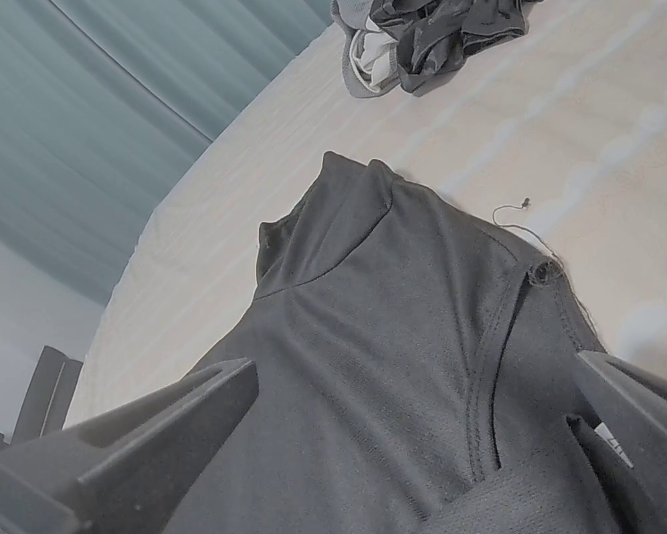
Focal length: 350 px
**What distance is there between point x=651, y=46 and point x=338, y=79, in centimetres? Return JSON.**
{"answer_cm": 50.6}

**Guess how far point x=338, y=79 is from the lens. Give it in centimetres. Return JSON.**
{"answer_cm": 55.6}

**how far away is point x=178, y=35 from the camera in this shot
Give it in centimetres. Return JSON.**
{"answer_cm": 129.9}

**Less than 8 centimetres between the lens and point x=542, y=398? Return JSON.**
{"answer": false}

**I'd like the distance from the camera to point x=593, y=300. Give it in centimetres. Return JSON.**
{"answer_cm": 12.9}

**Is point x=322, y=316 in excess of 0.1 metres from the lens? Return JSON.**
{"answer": true}

